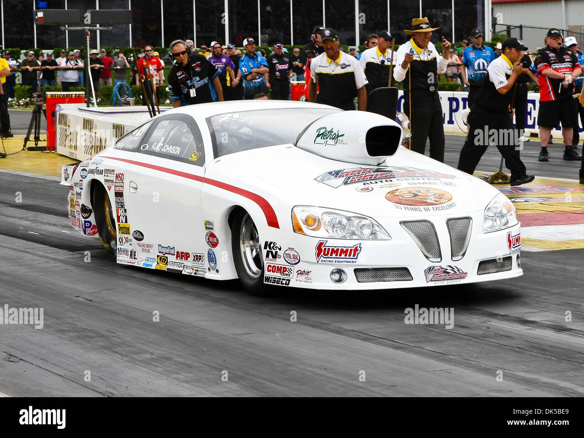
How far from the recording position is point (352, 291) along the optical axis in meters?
7.08

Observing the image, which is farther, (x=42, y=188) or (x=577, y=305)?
(x=42, y=188)

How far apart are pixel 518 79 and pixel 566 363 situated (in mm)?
8690

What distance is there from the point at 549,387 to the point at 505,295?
7.29 feet

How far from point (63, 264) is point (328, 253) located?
3129 mm

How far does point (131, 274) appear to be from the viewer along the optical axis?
790 centimetres

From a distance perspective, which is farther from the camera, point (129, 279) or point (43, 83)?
point (43, 83)

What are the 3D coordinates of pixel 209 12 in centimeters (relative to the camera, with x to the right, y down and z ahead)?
(-381, -956, 4310)

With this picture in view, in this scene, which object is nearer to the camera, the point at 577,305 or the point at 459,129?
the point at 577,305

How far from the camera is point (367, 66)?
1706 cm

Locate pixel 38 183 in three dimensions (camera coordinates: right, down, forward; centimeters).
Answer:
(-404, -57, 1488)

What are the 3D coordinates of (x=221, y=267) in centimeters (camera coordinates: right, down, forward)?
(-53, 36, 701)

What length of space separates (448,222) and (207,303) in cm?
181

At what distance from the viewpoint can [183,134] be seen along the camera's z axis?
7721 mm

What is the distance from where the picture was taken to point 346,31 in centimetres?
4474

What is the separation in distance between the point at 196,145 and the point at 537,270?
2990 mm

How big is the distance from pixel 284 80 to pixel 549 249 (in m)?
15.0

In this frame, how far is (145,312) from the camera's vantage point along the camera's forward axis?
6487 millimetres

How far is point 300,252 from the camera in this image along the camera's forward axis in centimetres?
632

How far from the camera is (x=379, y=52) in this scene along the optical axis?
16950mm

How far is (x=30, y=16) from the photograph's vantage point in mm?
42245
